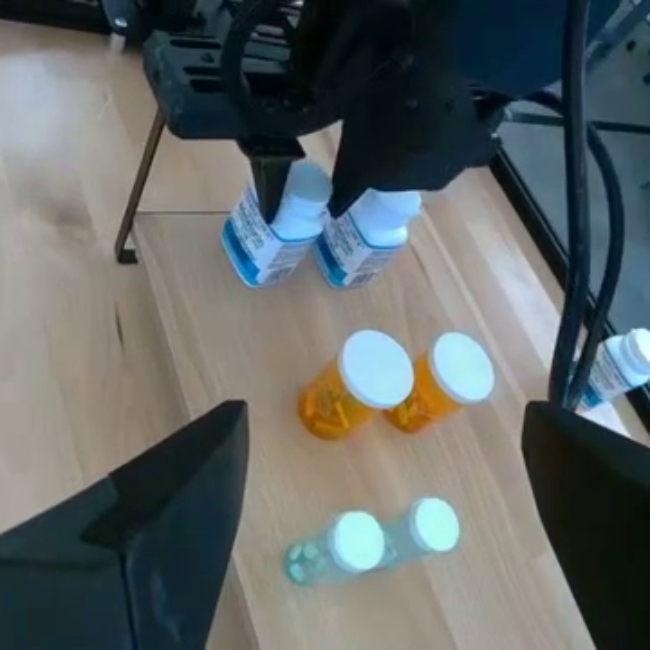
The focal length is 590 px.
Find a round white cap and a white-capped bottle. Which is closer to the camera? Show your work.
Round white cap: at (374, 363), depth ≈ 32.0 cm
White-capped bottle: at (363, 237), depth ≈ 38.6 cm
Depths: 32.0 < 38.6
Closer to the camera: round white cap
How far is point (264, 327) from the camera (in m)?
0.379
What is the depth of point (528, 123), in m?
2.753
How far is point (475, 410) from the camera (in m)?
0.494
